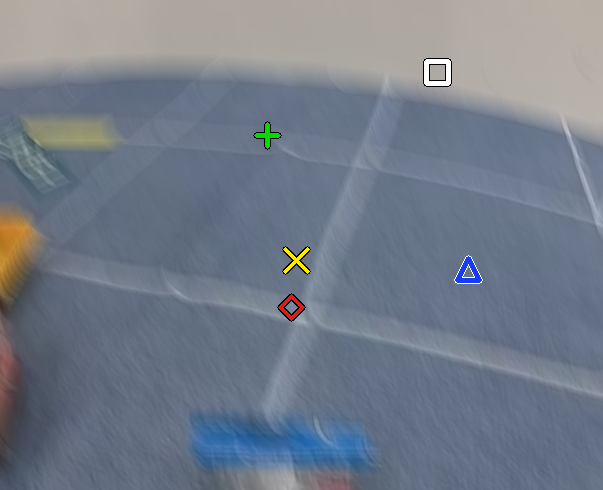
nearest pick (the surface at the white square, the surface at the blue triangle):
the surface at the blue triangle
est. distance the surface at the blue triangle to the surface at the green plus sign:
14.6 cm
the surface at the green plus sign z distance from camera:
30.0 cm
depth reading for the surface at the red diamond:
18.2 cm
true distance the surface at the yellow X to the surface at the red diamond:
2.7 cm
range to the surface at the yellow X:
20.4 cm
